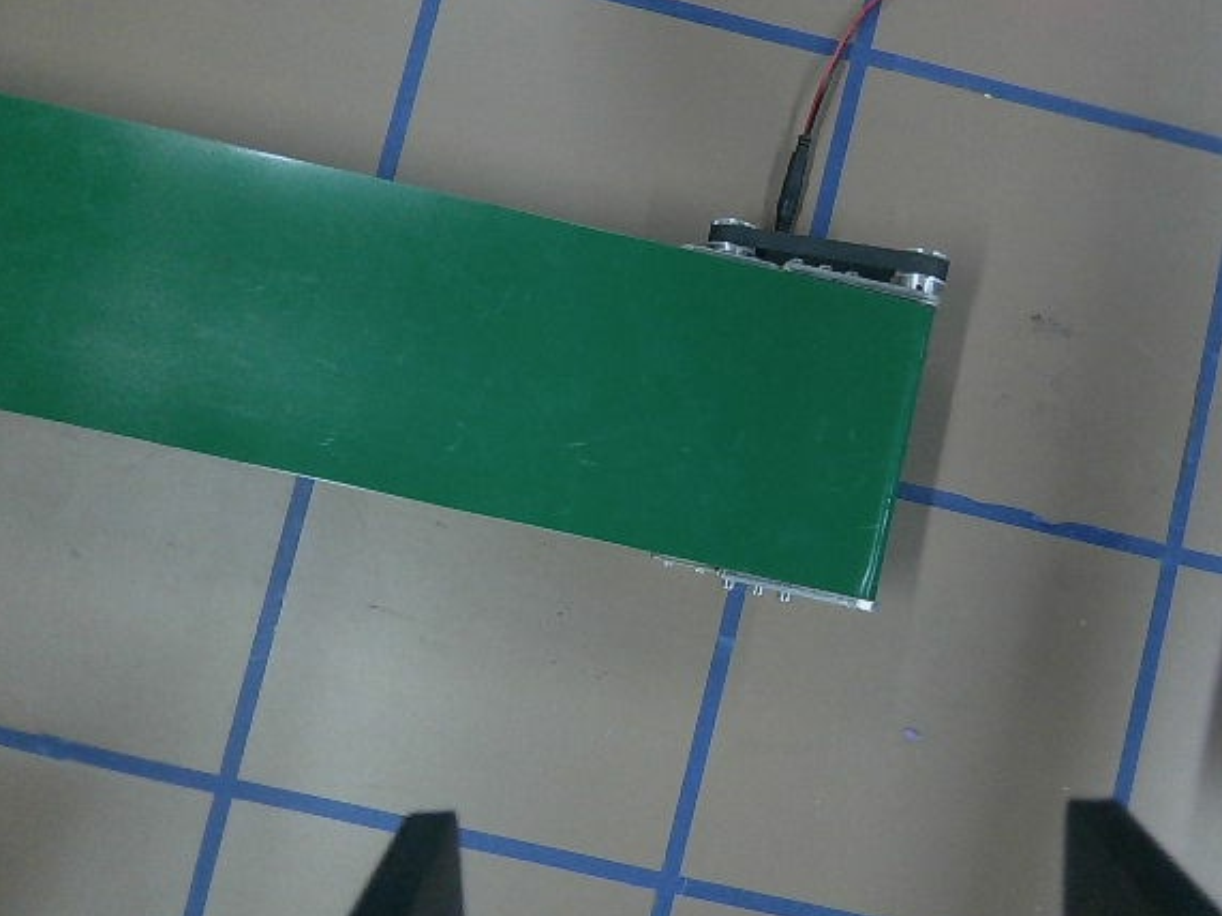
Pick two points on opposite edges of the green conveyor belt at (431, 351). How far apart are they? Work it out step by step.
Actual size ≈ 14.5 cm
Endpoints: (400, 495), (465, 201)
Size in pixels = √((465 - 400)² + (495 - 201)²) = 301 px
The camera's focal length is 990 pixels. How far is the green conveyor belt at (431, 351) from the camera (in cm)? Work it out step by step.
Depth = focal length × actual size / size in pixels = 990 × 14.5 / 301 = 47.7 cm
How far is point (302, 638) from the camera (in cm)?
53.4
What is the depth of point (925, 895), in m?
0.547
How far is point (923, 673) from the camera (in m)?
0.553
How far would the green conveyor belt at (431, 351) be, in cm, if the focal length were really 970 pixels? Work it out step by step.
Depth = focal length × actual size / size in pixels = 970 × 14.5 / 301 = 46.7 cm
